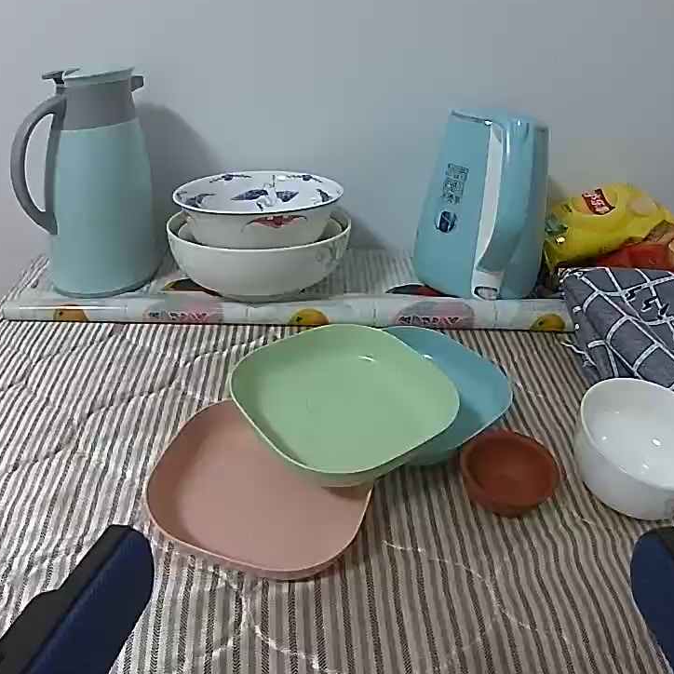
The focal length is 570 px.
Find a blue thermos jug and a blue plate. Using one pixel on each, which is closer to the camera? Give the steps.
Blue thermos jug: at (478, 243), depth ≈ 57.3 cm
Blue plate: at (483, 386), depth ≈ 48.2 cm
Comparison: 48.2 < 57.3
Closer: blue plate
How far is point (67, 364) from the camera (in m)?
0.47
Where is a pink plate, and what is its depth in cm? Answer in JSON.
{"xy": [224, 500], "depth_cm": 37.1}
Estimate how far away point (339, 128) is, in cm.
63.9
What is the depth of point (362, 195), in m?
0.69
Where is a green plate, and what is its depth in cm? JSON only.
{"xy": [343, 403], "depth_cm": 41.7}
